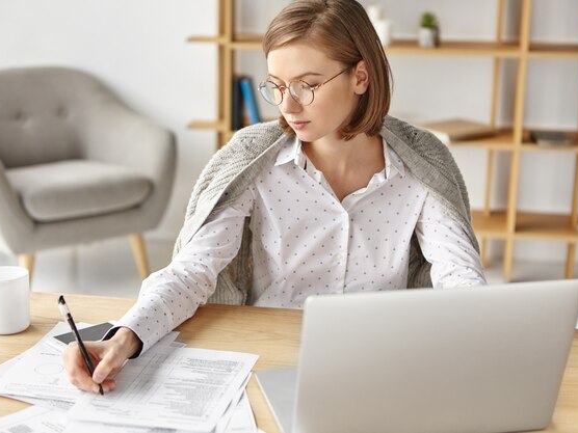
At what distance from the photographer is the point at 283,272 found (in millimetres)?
1829

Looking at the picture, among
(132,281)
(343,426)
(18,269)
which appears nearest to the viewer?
(343,426)

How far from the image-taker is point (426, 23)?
11.9 ft

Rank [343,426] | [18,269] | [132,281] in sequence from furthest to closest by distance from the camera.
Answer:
[132,281]
[18,269]
[343,426]

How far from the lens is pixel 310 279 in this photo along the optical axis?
1.83 meters

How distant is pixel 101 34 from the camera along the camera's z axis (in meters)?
4.05

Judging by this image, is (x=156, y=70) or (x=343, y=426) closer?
(x=343, y=426)

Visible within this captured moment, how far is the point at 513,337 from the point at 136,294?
2.57m

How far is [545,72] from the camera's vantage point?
3.83 m

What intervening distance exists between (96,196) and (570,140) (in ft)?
6.06

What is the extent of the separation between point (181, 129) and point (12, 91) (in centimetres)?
77

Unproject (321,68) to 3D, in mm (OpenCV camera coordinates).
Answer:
(58, -263, 1616)

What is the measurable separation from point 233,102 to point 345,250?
208 cm

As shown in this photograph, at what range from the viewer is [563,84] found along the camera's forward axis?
384 cm

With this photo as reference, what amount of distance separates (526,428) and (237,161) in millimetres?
787

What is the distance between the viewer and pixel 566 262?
3.94 meters

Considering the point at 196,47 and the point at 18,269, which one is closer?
the point at 18,269

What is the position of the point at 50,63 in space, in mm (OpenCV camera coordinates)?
(-1074, -688, 4099)

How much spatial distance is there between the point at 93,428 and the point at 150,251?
9.53ft

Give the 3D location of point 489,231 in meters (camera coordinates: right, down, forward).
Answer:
(0.81, 0.06, 3.68)

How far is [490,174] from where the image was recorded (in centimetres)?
389

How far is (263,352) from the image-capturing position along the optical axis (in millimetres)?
1453

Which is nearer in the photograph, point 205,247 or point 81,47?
point 205,247
